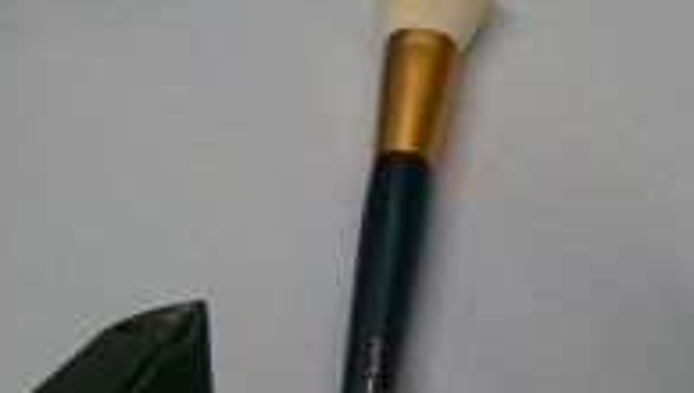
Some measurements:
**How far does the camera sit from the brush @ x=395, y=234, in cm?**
19.5 centimetres, roughly.

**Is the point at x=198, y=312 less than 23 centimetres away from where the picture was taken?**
Yes

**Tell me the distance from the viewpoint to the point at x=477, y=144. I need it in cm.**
22.5 centimetres from the camera.

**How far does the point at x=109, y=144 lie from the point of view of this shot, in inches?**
Roughly 9.8 inches.

